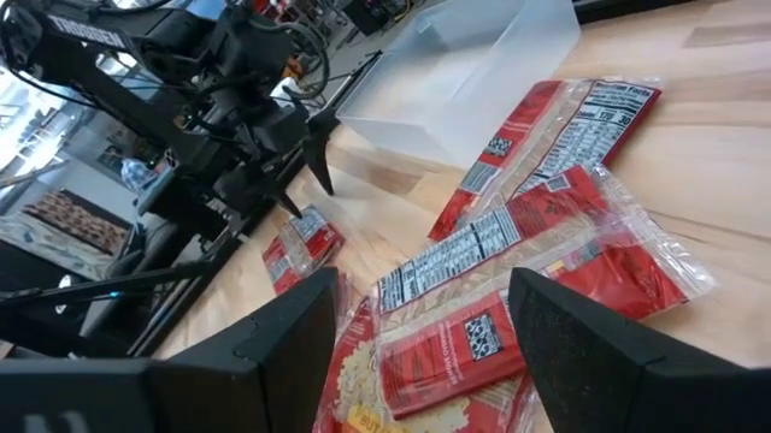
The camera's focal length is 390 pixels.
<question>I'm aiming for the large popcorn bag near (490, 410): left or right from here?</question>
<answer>Going by the photo, right.</answer>
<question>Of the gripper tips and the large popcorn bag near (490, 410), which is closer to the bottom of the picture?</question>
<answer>The large popcorn bag near (490, 410) is nearer the bottom of the picture than the gripper tips.</answer>
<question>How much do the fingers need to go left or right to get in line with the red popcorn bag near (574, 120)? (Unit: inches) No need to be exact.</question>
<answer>I'd say 5 inches right.</answer>
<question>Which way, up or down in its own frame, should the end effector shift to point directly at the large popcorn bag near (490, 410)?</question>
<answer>It's down.</answer>
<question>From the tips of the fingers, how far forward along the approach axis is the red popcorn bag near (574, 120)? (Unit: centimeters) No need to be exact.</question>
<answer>Around 19 centimeters forward.</answer>
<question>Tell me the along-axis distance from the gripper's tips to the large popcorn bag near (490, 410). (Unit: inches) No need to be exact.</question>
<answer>About 2 inches along the axis.</answer>
